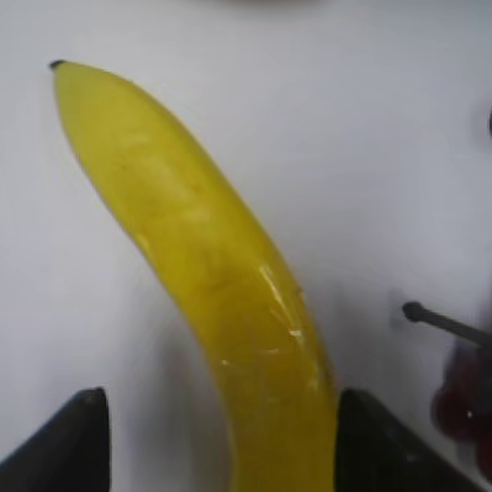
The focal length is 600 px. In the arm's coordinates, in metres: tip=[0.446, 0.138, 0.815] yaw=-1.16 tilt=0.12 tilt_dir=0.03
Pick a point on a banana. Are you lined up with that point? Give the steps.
Banana: pixel (210, 279)
Where the gripper would land: (219, 400)
Offset right in the picture ~ -0.002 m
Offset up in the picture ~ 0.027 m
Picture right, in the arm's axes = (cos(yaw), sin(yaw)) = (cos(-1.16), sin(-1.16)) = (0.399, -0.917)
Picture up, in the arm's axes = (-sin(yaw), cos(yaw)) = (0.917, 0.399)
Move = offset right * picture right + offset up * picture up = -0.002 * (0.399, -0.917) + 0.027 * (0.917, 0.399) = (0.024, 0.013) m
New position = tip + move = (0.446, 0.138) + (0.024, 0.013) = (0.470, 0.151) m
Distance to move = sqrt(0.024**2 + 0.013**2) = 0.027 m
Lined up (within 0.02 m)? 0.027 >= 0.02, so no
